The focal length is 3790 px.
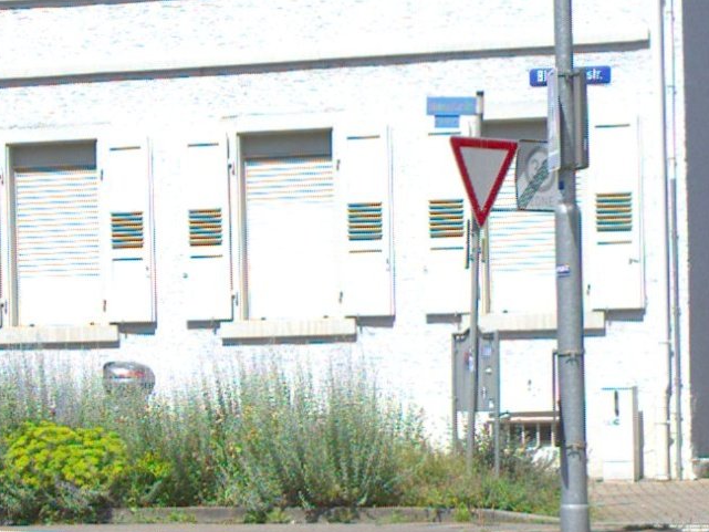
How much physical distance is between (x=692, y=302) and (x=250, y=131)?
489 centimetres

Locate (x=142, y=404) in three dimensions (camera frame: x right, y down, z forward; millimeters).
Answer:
(-1814, 1171, 32348)

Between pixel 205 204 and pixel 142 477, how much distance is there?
7775mm

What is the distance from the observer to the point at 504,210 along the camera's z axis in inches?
1204

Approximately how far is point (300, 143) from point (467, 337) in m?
2.67

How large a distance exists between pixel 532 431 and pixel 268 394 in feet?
7.82

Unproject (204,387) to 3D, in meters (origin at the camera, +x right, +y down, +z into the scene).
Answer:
(-1.53, 1.24, 38.63)

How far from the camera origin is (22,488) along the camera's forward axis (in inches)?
1240

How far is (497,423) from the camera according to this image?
37.5 m

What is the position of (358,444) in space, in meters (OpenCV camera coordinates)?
(0.04, 1.41, 30.20)

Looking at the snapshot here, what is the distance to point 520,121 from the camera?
123 ft

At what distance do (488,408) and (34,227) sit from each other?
5246 millimetres

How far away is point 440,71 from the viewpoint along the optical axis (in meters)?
37.8

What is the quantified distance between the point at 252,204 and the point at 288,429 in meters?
7.70

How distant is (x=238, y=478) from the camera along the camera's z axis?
3124cm

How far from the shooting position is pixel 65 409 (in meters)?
32.2

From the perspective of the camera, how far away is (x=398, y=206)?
37.9m

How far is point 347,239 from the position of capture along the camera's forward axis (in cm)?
3835
